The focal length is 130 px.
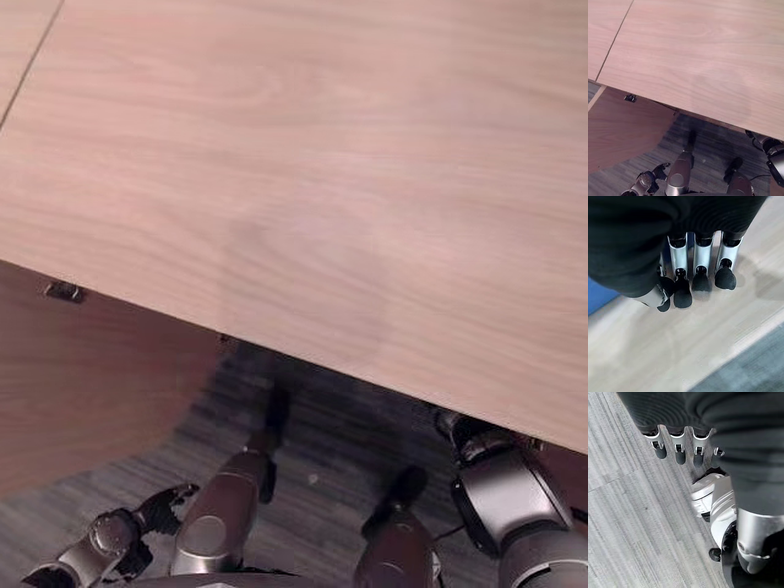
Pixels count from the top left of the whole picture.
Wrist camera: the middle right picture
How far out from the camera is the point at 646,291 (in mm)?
80

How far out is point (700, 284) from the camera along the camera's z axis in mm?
120

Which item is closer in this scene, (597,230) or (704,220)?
(597,230)

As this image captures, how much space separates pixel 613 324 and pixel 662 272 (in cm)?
9.3

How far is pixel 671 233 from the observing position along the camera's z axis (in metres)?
0.092

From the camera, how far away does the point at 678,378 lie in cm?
11.6

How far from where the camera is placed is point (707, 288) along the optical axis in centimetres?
12.0

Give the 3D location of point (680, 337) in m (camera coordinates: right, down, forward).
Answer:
(-0.006, 0.044, 0.129)

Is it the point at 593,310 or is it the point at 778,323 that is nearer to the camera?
the point at 778,323

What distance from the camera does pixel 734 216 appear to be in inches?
2.87

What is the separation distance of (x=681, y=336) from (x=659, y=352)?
0.089 feet

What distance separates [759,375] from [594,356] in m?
0.527

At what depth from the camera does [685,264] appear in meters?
0.123

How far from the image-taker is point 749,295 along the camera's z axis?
13.3 cm

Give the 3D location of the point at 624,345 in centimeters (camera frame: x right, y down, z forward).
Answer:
(-6.8, 5.7, 13.6)

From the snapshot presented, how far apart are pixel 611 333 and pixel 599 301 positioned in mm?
44

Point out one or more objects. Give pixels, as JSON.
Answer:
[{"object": "pale wooden panel", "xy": [654, 347]}]

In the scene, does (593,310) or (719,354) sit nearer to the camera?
(719,354)
